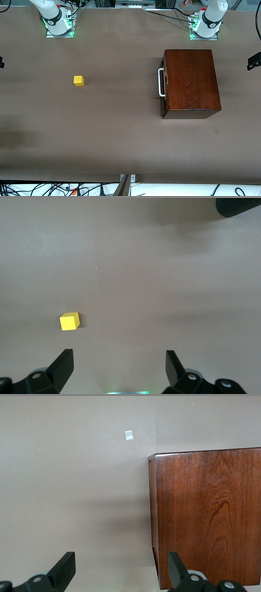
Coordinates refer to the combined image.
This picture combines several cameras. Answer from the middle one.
**Question:** In order to align with the block @ (70, 320), should the arm translate left or right?
(A) right
(B) left
**Answer:** B

